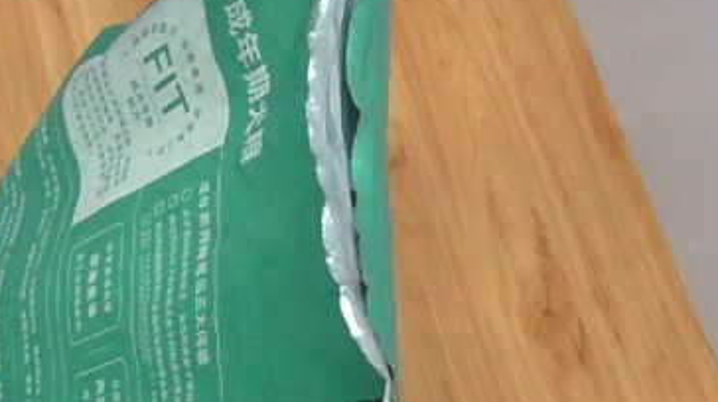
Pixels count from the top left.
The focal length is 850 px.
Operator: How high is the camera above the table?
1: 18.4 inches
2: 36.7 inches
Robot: 1
